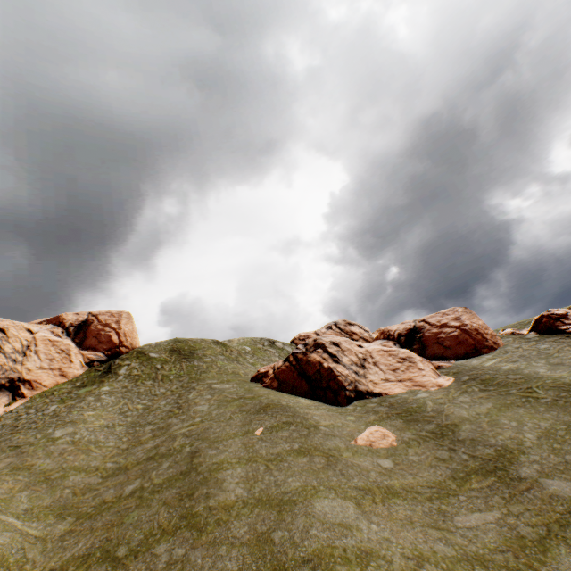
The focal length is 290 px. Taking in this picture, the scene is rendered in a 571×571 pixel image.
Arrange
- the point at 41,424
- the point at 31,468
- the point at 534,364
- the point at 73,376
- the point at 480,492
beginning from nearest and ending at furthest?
the point at 480,492
the point at 31,468
the point at 534,364
the point at 41,424
the point at 73,376

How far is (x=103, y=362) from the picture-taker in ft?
132

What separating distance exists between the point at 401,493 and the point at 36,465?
818 inches

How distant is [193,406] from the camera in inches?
990

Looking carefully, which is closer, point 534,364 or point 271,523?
point 271,523

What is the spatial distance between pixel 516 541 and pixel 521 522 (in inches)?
34.5

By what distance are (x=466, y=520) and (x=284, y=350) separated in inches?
1507

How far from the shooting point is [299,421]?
1911 centimetres

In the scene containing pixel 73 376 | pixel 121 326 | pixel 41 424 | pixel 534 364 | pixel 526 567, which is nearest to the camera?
pixel 526 567

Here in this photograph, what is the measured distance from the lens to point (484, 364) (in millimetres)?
23922

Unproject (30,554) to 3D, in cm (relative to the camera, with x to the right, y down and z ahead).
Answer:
(-1011, 1067, 1133)

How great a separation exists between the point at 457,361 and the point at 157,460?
25.5 metres

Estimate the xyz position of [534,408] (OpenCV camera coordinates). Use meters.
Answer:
(14.07, 6.92, 16.11)

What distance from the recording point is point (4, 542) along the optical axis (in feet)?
37.4

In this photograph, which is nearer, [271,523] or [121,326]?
[271,523]

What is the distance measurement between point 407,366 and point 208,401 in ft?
60.2

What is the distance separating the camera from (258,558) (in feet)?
30.9

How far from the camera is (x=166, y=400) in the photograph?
93.2ft

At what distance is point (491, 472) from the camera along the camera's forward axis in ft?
40.7

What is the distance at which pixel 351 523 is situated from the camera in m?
10.3

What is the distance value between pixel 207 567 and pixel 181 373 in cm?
2735

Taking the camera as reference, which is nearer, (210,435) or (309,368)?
(210,435)

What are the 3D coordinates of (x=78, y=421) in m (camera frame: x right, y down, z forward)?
(-17.09, 11.21, 23.52)
